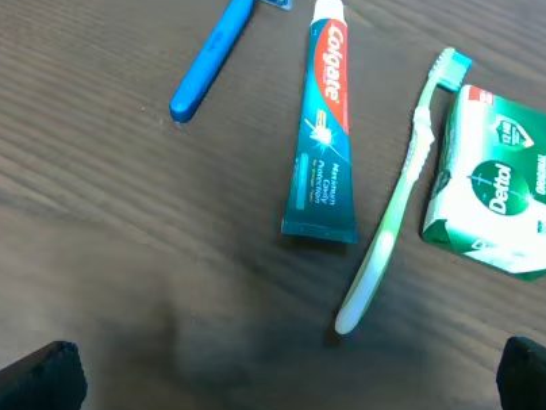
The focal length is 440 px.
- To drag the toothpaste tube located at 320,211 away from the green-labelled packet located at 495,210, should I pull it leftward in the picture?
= yes
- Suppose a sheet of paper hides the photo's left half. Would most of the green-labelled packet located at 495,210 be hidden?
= no
